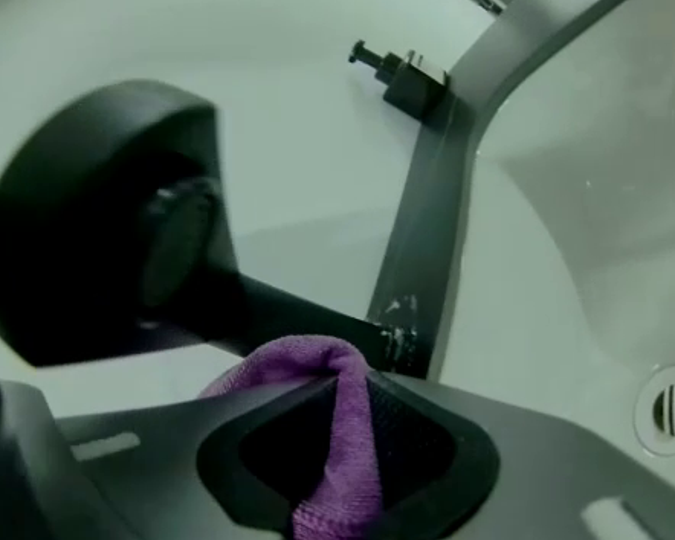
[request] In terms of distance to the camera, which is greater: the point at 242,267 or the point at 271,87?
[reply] The point at 271,87.
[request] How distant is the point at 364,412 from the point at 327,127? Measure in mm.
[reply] 275 mm.
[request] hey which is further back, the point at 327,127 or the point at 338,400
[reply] The point at 327,127.
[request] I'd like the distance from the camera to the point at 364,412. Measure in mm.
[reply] 99 mm.
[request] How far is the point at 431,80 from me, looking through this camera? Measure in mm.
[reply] 230 mm.
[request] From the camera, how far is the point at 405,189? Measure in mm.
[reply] 244 mm.
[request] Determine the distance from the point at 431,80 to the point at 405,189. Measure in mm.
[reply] 163 mm.
